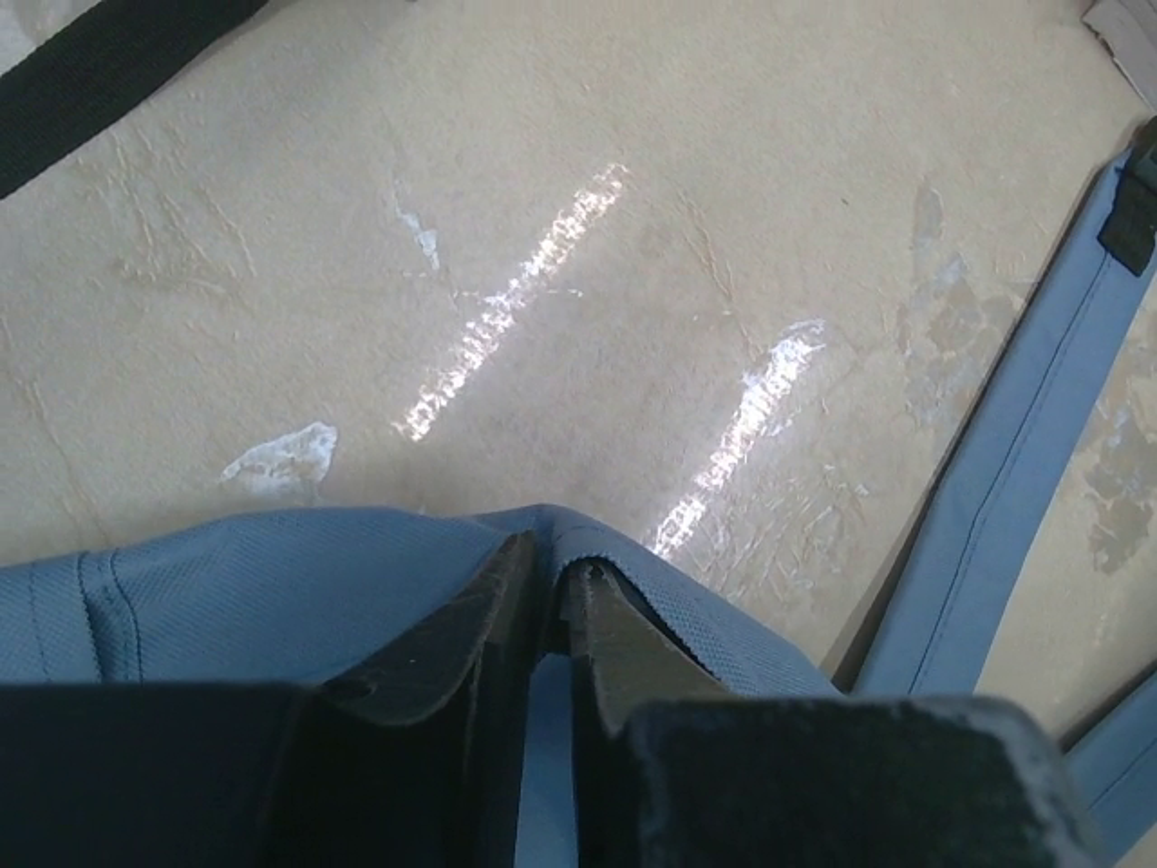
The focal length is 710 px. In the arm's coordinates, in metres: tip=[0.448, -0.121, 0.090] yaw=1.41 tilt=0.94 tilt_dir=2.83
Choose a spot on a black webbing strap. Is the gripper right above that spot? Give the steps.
Black webbing strap: at (127, 46)
Where the gripper would land: (551, 556)
Offset right in the picture ≈ -0.111 m
Offset up in the picture ≈ 0.137 m
Picture right, in the arm's axes = (cos(yaw), sin(yaw)) = (cos(1.41), sin(1.41)) = (0.160, 0.987)
Picture up, in the arm's axes = (-sin(yaw), cos(yaw)) = (-0.987, 0.160)
Move = offset right × picture right + offset up × picture up = -0.111 × (0.160, 0.987) + 0.137 × (-0.987, 0.160) = (-0.153, -0.088) m
Target = tip + move = (0.448, -0.121) + (-0.153, -0.088) = (0.295, -0.209) m
Distance to move = √((-0.153)² + (-0.088)²) = 0.177 m
Lined up (within 0.02 m)? 0.177 ≥ 0.02, so no
